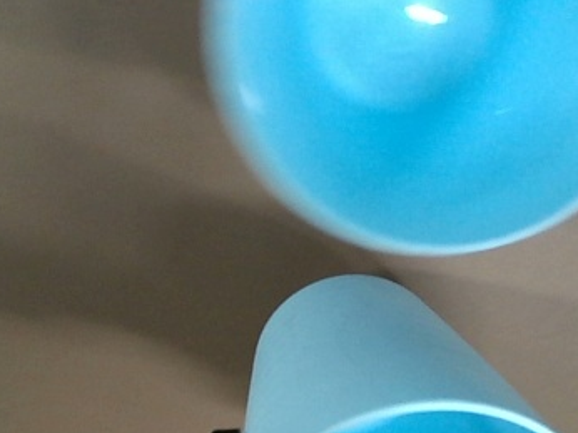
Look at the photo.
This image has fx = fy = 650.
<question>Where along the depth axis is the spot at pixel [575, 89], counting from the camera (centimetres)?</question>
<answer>17.6 cm.</answer>
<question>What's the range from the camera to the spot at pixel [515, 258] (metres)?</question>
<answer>0.206 m.</answer>
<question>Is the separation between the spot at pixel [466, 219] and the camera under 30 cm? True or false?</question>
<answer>True.</answer>
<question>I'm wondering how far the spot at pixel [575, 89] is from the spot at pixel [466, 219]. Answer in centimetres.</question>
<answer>5.3 cm.</answer>
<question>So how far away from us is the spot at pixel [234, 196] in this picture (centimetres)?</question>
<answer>20.5 cm.</answer>
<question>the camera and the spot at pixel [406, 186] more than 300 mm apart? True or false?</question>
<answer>False.</answer>
